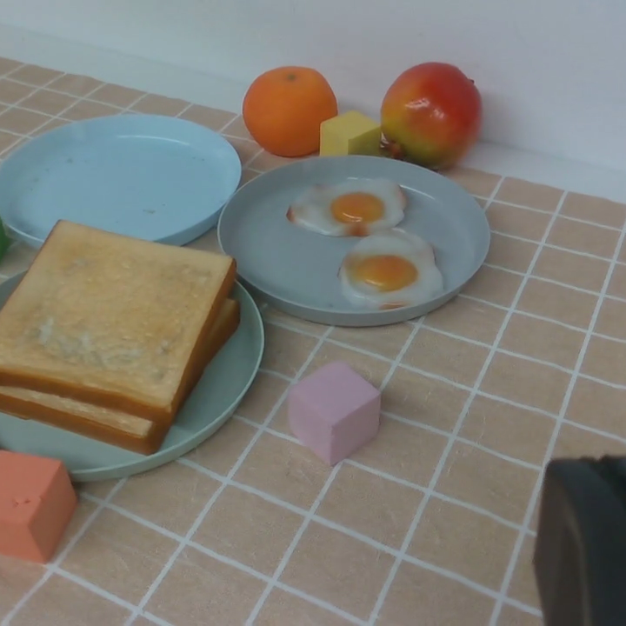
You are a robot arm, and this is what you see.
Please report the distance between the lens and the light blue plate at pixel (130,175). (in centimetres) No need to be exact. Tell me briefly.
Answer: The camera is 62 centimeters from the light blue plate at pixel (130,175).
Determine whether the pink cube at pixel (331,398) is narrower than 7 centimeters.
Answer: Yes
